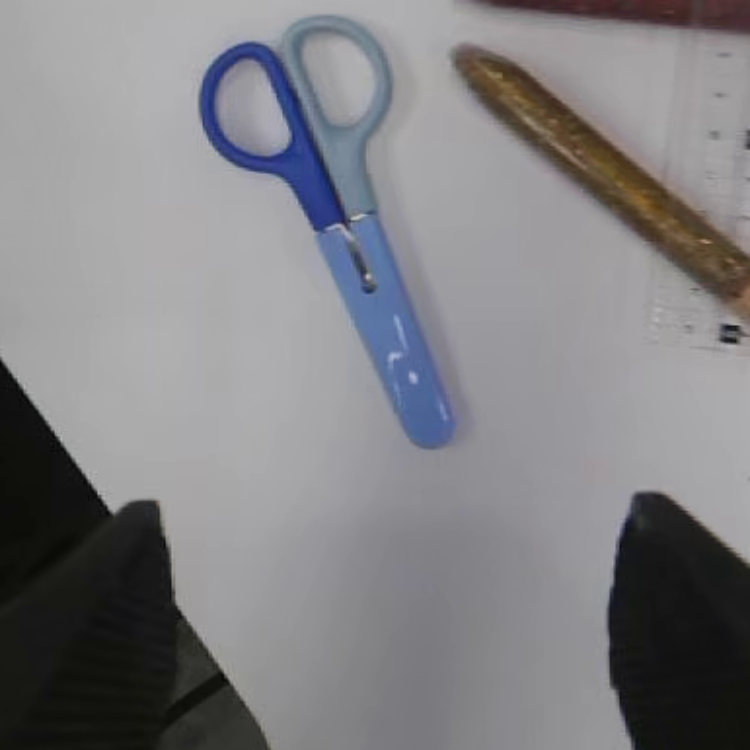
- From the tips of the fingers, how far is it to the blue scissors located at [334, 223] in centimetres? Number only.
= 15.3
